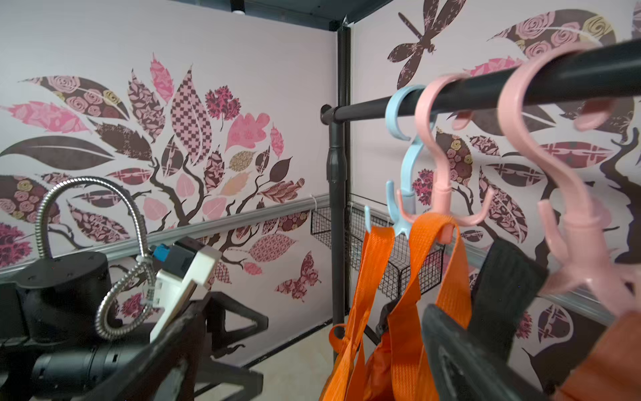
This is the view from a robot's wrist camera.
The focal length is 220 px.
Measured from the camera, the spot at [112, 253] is 510 mm away.
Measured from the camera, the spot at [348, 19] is 681 mm away.
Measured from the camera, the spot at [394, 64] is 587 mm away.
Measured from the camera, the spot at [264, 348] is 790 mm away.
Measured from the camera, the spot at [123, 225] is 530 mm away.
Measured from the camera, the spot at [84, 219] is 493 mm away.
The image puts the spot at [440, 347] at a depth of 82 mm.
